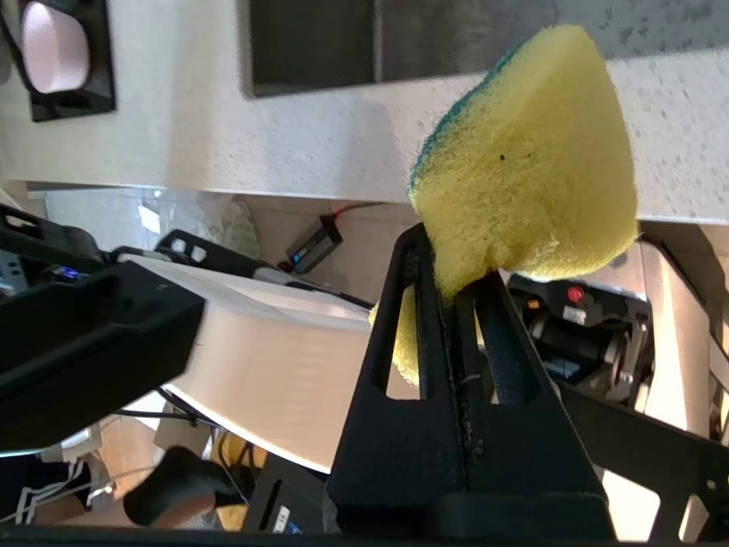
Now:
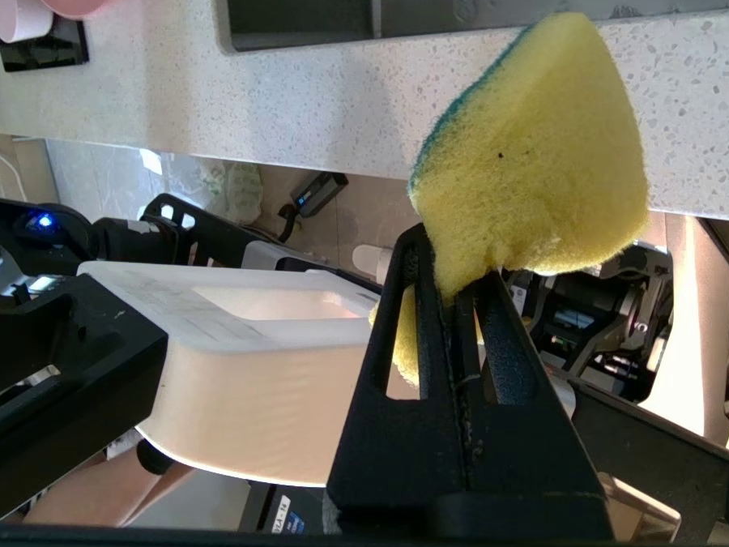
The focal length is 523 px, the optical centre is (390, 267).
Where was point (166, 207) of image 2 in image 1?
[178, 242]
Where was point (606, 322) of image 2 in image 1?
[591, 369]
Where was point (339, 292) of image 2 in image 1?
[343, 306]
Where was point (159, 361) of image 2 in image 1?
[197, 322]
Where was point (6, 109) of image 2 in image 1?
[27, 157]
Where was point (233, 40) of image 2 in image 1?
[254, 88]
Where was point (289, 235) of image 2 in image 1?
hidden
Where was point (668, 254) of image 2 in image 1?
[647, 301]
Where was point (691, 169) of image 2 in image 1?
[648, 179]
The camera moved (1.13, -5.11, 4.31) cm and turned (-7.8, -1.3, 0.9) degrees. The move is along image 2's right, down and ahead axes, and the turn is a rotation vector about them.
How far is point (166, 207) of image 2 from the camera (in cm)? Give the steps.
Same point in image 1: (178, 242)
Lens distortion: small
Without the rotation = (178, 242) rotated by (7.8, 1.3, -0.9) degrees = (188, 174)
Parallax in y = 174 - 207 = -33 px
Pixels from centre = 174 - 267 = -93 px
Depth = (focal length · move down - pixels from centre · move ahead) / parallax = (523 · (-5.11) - (-93) · 4.31) / (-33) = (-2672.53 - (-400.83)) / (-33) = -2271.7 / (-33) = 68.8 cm
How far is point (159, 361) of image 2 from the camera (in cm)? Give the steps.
Same point in image 1: (197, 322)
Lens distortion: small
Without the rotation = (197, 322) rotated by (7.8, 1.3, -0.9) degrees = (212, 253)
Parallax in y = 253 - 361 = -108 px
Pixels from centre = 253 - 267 = -14 px
Depth = (focal length · move down - pixels from centre · move ahead) / parallax = (523 · (-5.11) - (-14) · 4.31) / (-108) = (-2672.53 - (-60.34)) / (-108) = -2612.19 / (-108) = 24.2 cm
